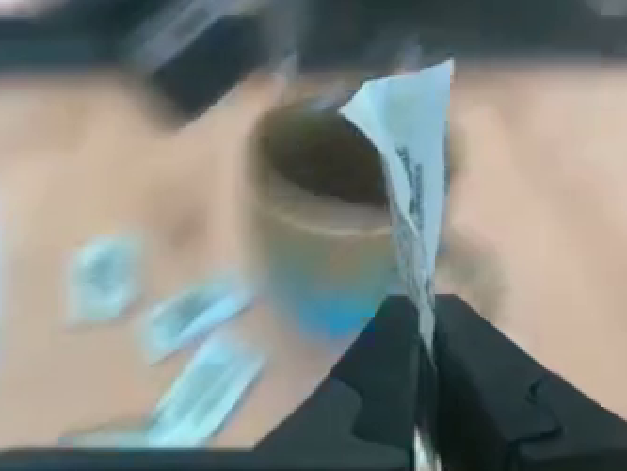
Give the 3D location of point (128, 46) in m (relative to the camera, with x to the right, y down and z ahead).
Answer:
(-0.044, -0.045, 0.150)

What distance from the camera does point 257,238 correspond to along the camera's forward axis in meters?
0.295

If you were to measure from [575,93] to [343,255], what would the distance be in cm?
37.0

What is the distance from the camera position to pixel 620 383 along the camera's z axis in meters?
0.324

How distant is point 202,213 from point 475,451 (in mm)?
353

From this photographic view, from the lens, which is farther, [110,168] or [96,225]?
[110,168]

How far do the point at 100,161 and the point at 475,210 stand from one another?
0.268 metres

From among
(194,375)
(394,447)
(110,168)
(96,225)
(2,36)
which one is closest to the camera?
(394,447)

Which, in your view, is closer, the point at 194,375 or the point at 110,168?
the point at 194,375

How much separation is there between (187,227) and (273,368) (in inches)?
4.80

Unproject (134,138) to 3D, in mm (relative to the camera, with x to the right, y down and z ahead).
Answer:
(-133, -73, 468)

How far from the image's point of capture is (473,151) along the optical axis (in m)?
0.466

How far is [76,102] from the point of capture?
49.8 centimetres

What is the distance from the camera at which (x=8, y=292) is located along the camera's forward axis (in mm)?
363

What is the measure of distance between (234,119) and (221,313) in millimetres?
190

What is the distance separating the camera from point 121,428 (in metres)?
0.304

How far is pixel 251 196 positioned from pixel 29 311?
0.160m

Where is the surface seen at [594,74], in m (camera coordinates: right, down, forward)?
(0.262, -0.150, 0.551)

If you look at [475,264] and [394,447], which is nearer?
[394,447]

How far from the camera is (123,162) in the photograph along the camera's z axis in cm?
44.6

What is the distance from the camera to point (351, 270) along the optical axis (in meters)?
0.272

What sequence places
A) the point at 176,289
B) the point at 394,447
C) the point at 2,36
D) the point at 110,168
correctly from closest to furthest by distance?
the point at 394,447 → the point at 176,289 → the point at 110,168 → the point at 2,36

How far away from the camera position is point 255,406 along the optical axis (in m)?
0.314
